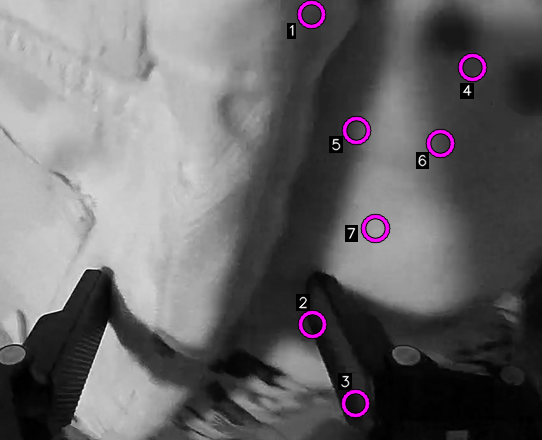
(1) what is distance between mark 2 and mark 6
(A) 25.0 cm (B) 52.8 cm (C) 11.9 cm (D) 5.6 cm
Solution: D
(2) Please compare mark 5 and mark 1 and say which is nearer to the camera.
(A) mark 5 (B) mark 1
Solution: B
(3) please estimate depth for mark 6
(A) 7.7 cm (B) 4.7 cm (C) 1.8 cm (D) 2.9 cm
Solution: A
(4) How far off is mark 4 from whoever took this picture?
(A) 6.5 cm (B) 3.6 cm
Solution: A
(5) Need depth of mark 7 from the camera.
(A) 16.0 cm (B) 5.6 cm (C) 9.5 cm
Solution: C
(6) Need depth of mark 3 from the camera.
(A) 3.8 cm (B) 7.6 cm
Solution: B
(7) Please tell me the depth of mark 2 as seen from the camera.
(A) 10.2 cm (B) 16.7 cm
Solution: A
